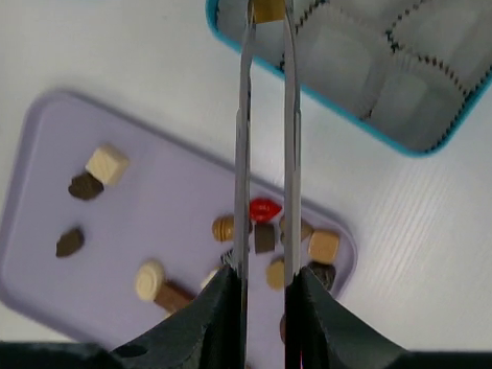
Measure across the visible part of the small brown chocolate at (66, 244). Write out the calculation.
Actual span ≈ 2.8 cm
Edge pixels: (57, 251), (83, 235)
Span in pixels = √((83 - 57)² + (251 - 235)²) = 31 px
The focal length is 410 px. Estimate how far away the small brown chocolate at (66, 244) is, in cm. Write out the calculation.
Depth = focal length · actual span / span in pixels = 410 · 2.8 / 31 = 37.0 cm
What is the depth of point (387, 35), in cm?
27.6
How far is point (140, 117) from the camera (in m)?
0.340
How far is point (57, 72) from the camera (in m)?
0.338
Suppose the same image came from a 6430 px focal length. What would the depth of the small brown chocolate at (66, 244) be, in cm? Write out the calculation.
Depth = focal length · actual span / span in pixels = 6430 · 2.8 / 31 = 580.8 cm
